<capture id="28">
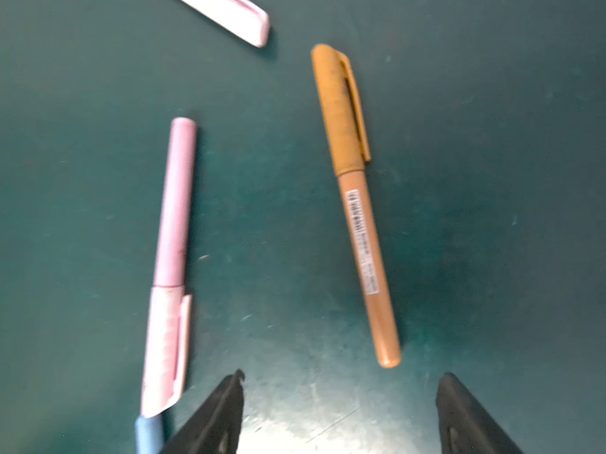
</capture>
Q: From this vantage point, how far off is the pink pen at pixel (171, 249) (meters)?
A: 0.159 metres
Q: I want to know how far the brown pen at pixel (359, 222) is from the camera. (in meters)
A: 0.129 metres
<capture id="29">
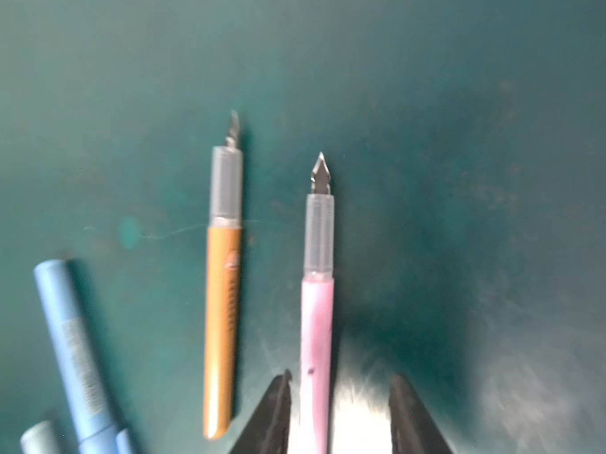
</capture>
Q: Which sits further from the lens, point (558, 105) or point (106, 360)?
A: Point (106, 360)
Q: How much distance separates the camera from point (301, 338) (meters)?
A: 0.114 metres
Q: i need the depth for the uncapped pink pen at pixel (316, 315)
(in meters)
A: 0.111 metres
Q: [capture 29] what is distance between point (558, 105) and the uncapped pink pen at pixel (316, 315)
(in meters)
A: 0.107 metres
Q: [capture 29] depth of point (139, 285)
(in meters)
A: 0.154 metres
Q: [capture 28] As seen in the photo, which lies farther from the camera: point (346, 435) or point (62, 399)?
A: Point (62, 399)
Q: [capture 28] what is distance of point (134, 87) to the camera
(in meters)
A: 0.183 metres
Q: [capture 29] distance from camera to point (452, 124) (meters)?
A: 0.102 metres
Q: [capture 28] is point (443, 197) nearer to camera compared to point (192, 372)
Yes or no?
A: Yes
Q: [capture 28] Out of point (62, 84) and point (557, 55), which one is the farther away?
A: Point (62, 84)
